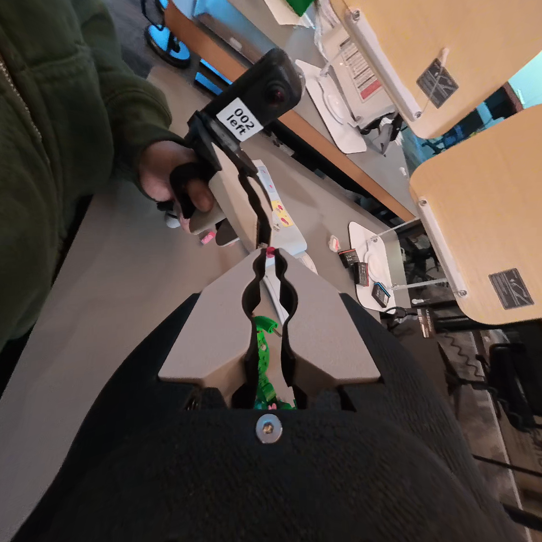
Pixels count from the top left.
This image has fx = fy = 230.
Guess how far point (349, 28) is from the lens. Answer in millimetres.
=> 371
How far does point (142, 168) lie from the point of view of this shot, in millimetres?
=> 221
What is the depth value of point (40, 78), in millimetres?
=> 124
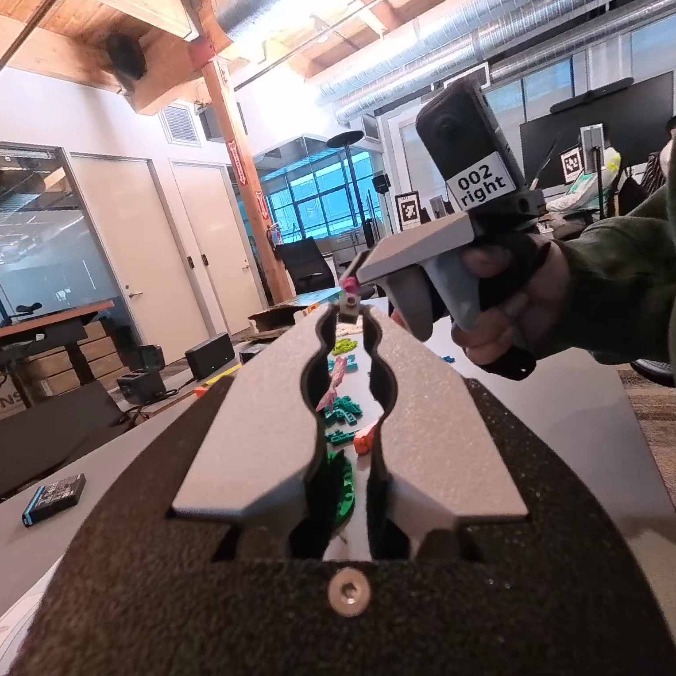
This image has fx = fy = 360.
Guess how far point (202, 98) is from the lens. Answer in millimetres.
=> 4860
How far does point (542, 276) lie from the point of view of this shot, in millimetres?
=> 214
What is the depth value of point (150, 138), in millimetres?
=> 4344
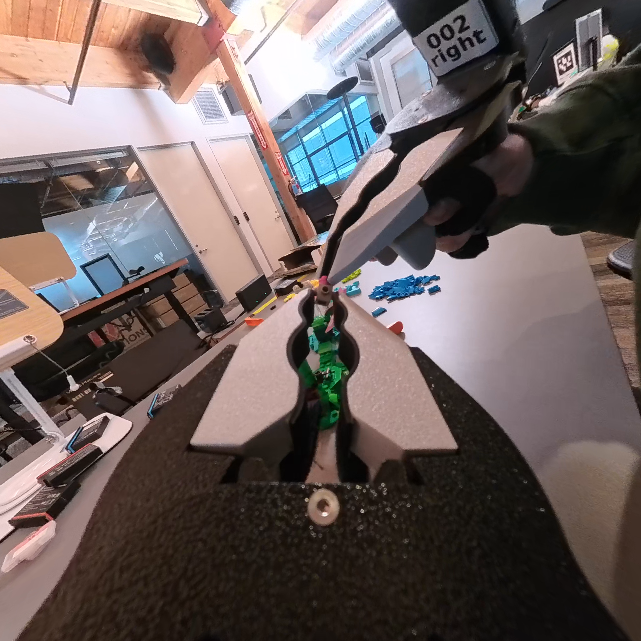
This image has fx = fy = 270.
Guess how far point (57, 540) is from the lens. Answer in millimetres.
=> 250
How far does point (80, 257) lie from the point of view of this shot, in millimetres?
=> 3142
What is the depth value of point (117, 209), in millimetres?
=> 3425
